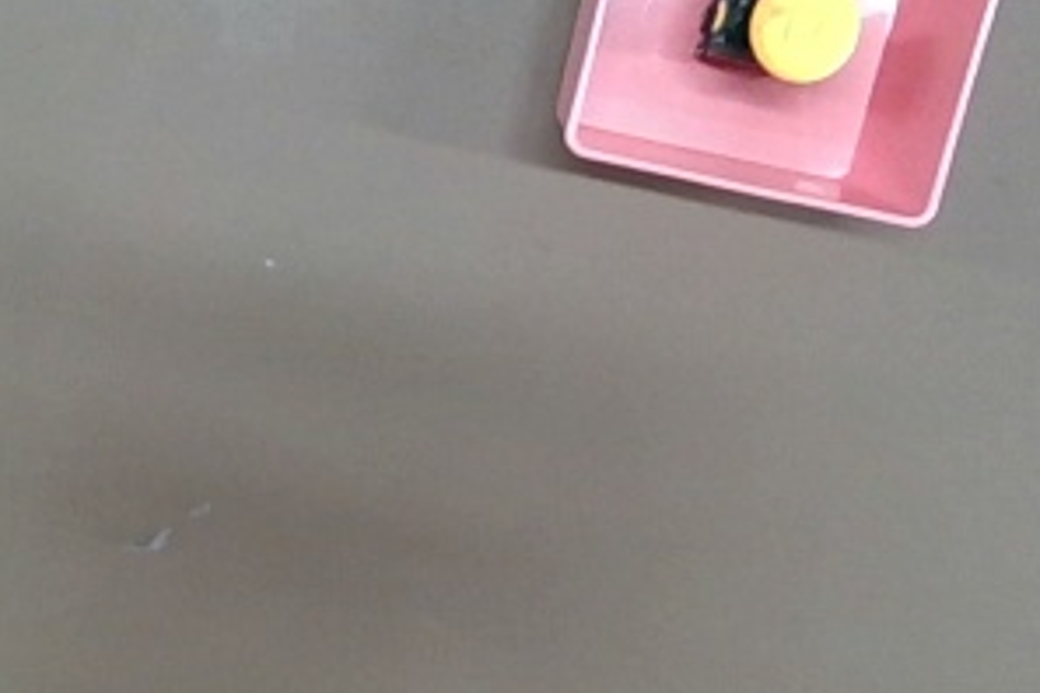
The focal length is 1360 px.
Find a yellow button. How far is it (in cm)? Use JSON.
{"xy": [807, 12], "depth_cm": 47.2}
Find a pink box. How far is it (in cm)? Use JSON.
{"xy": [856, 145], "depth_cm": 57.2}
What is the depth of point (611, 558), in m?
0.611
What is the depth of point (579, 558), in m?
0.611
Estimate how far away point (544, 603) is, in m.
0.616
